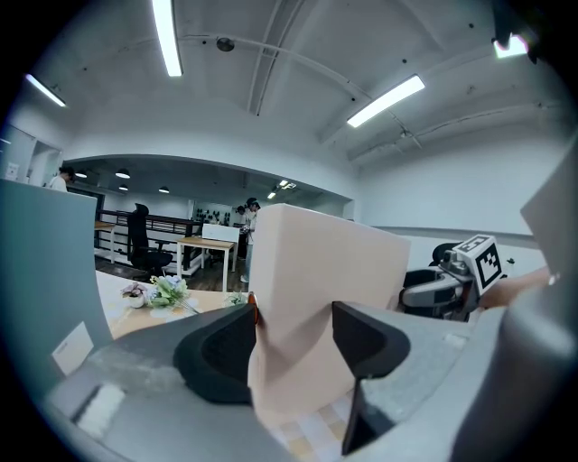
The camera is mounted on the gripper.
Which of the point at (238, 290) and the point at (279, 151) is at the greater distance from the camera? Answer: the point at (279, 151)
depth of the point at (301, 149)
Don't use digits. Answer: two hundred sixty centimetres
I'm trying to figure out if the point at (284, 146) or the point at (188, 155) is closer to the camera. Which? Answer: the point at (188, 155)
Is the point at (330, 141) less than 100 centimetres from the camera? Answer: no
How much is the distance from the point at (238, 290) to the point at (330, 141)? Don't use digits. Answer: three hundred forty-one centimetres
